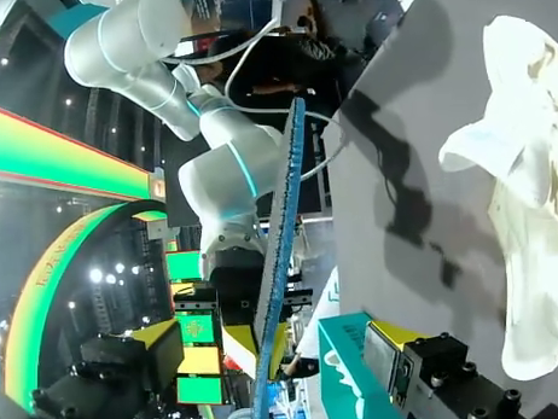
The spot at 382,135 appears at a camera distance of 488 mm.
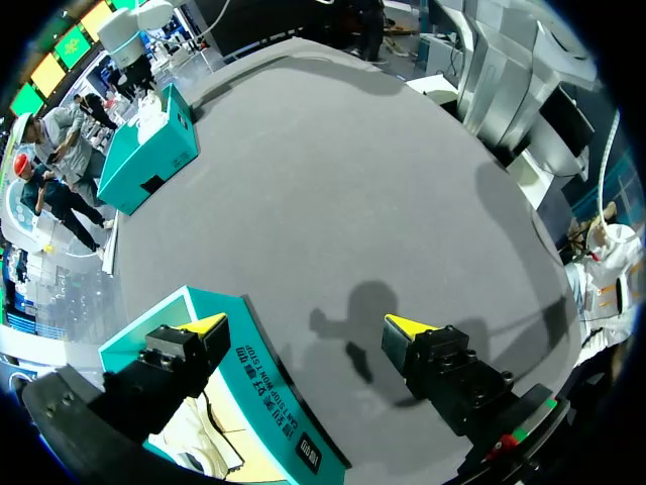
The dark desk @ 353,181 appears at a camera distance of 369 mm.
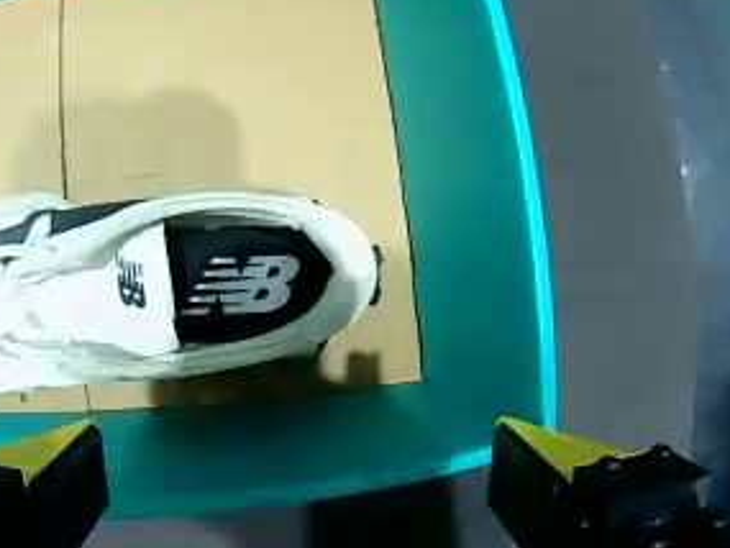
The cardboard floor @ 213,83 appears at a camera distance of 311 mm.
